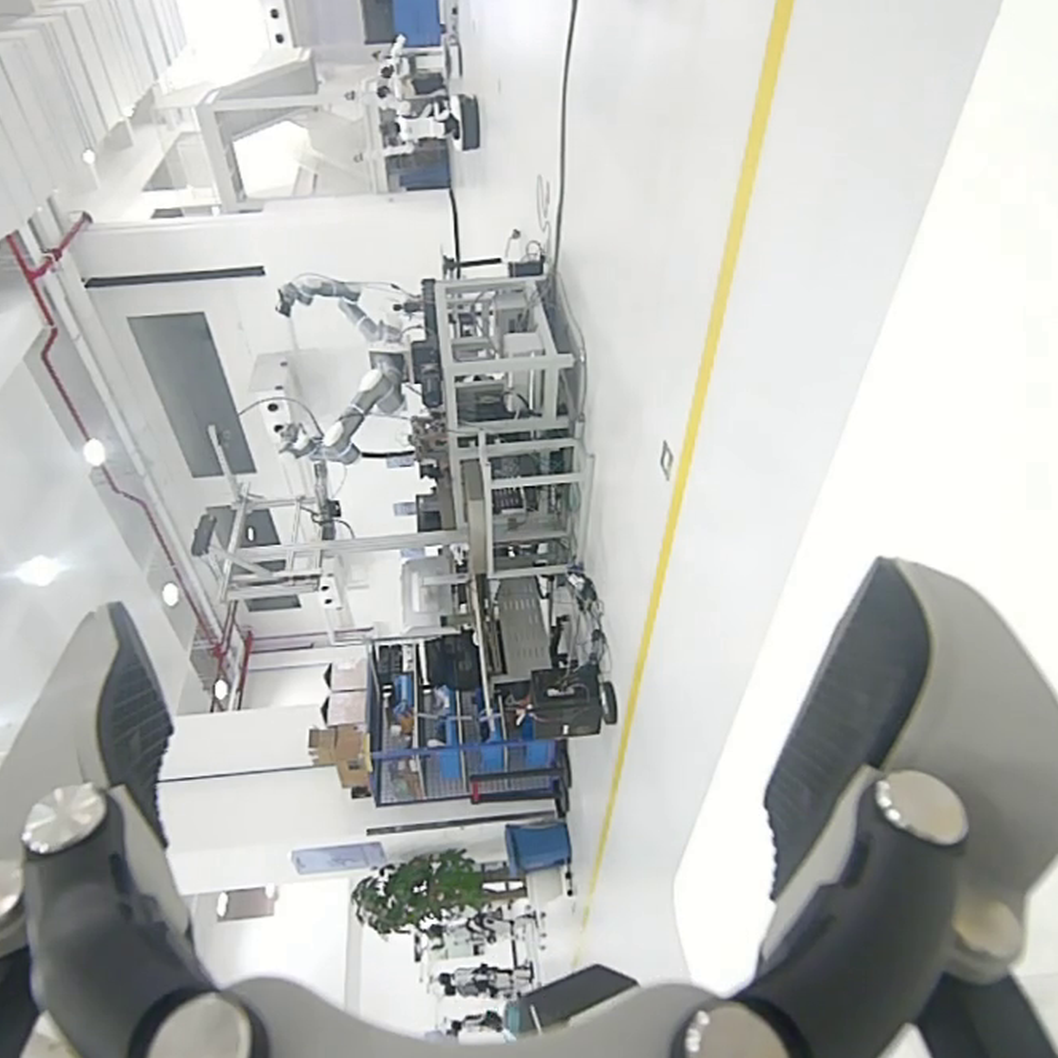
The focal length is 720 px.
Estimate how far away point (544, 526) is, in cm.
470.6
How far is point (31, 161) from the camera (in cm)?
445.0
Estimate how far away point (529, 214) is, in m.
4.790
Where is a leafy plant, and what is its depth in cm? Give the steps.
Position in the image: (438, 883)
Endpoints: (355, 914), (480, 869)
Size in pixels = √((480 - 355)² + (914 - 869)²) = 133 px
Physical size ≈ 107.9 cm
Depth = focal length · physical size / size in pixels = 720 · 107.9 / 133 = 584.1 cm
